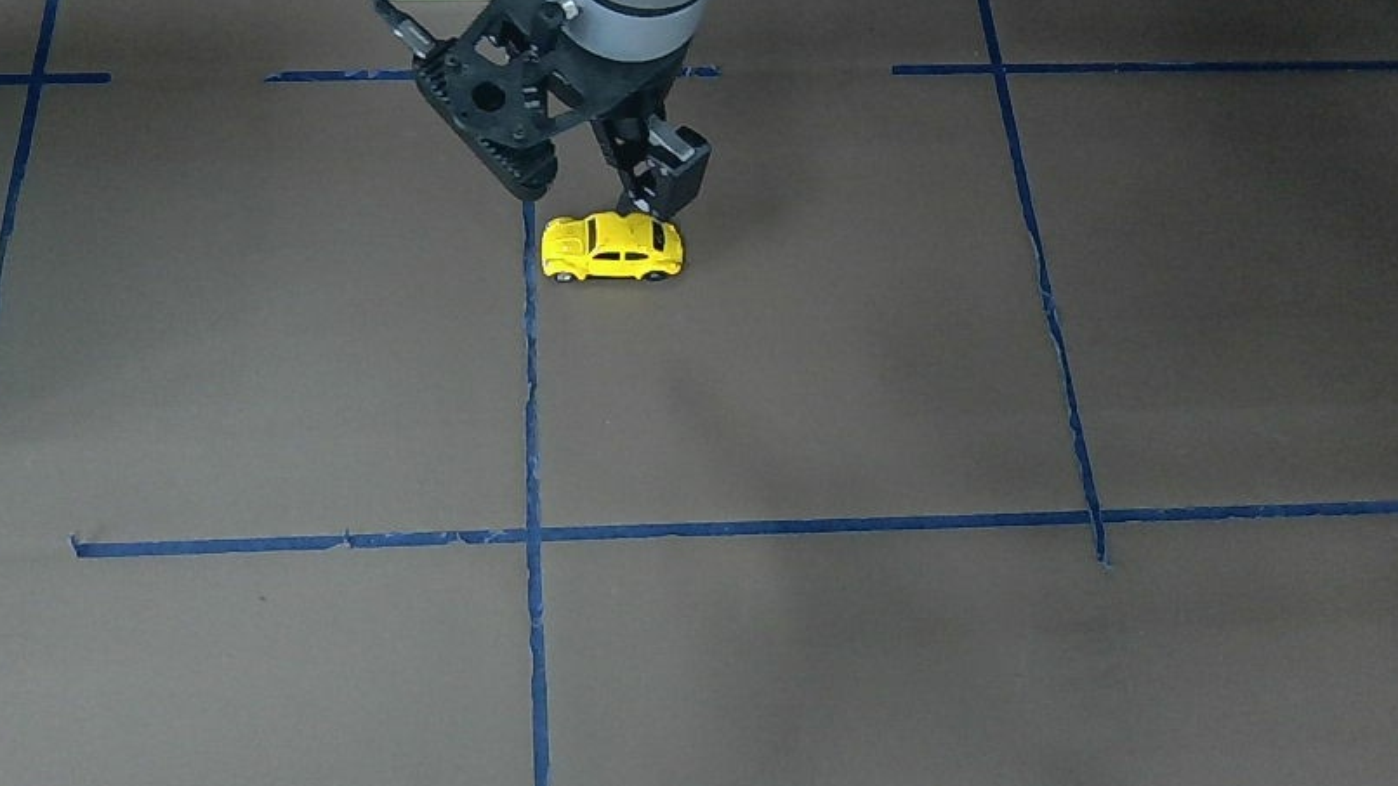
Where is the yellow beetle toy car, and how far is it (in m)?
(593, 245), 0.897 m
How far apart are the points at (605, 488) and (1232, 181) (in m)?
0.580
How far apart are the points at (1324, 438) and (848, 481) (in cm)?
36.2
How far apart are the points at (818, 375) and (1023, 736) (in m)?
0.285
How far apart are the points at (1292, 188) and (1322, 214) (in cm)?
3.1
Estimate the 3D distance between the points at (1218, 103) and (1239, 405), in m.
0.284
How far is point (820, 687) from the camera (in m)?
0.800
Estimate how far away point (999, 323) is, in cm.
91.9
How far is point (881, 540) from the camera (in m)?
0.843
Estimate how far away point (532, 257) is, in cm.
91.9
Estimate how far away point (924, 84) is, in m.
1.008
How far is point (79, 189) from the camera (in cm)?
92.7
